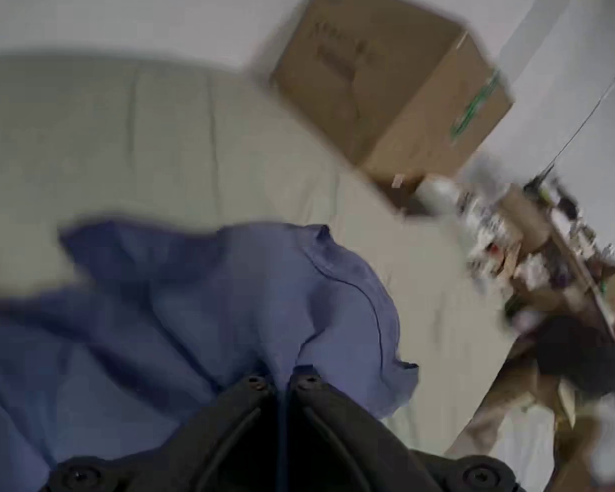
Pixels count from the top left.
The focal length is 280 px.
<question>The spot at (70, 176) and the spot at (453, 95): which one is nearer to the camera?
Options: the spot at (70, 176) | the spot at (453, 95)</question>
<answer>the spot at (70, 176)</answer>
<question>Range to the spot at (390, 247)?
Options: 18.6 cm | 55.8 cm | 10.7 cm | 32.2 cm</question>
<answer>55.8 cm</answer>
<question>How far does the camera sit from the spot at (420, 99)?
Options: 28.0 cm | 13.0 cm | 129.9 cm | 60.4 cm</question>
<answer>60.4 cm</answer>
